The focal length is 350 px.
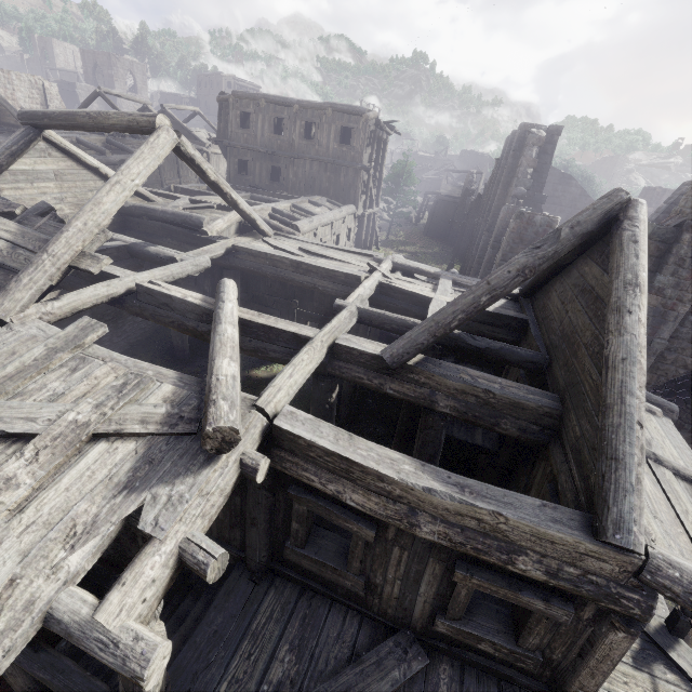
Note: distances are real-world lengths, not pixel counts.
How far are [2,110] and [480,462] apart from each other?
1297 inches

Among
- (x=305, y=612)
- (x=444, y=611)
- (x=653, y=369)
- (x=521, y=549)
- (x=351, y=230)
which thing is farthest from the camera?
(x=351, y=230)

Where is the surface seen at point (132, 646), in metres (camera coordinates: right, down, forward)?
(-1.73, 2.43, 2.80)

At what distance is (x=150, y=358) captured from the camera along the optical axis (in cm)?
1416

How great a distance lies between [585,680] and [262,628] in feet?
14.2

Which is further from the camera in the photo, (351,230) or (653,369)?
(351,230)

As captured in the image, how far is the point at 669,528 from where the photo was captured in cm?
429

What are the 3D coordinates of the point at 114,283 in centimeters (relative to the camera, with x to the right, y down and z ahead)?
(-489, -131, 729)

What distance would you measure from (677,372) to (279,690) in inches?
607

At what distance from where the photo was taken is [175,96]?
64938mm

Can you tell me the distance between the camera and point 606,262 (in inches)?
233

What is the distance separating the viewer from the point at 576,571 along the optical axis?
12.5 ft

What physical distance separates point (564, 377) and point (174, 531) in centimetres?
626

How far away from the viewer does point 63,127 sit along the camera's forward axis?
8.82 meters

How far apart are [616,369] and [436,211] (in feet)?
149

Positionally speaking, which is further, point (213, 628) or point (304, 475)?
point (213, 628)

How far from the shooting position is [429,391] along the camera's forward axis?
6.33 metres

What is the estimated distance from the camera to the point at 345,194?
22406 millimetres

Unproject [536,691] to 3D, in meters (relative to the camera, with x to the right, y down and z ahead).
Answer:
(2.69, 4.87, 4.88)

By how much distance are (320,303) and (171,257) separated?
5992 millimetres

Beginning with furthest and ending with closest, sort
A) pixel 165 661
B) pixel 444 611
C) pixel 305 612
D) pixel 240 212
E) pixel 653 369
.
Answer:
pixel 653 369 > pixel 240 212 > pixel 305 612 > pixel 444 611 > pixel 165 661

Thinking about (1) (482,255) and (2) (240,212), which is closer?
(2) (240,212)

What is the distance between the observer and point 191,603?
573cm
